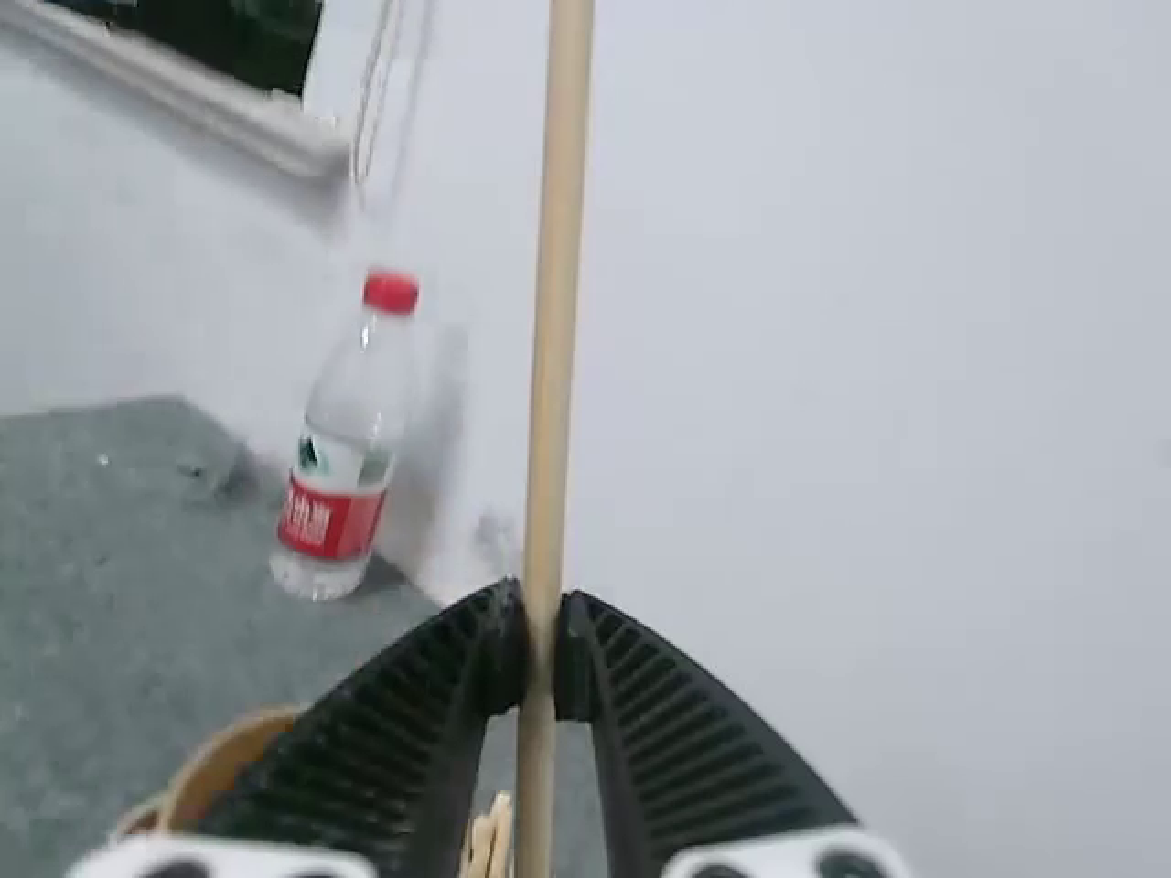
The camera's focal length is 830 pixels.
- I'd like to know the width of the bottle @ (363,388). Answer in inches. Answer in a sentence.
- The estimated width of the bottle @ (363,388) is 2.3 inches.
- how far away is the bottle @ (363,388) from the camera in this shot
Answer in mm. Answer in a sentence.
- The distance between the lens and the bottle @ (363,388) is 503 millimetres.
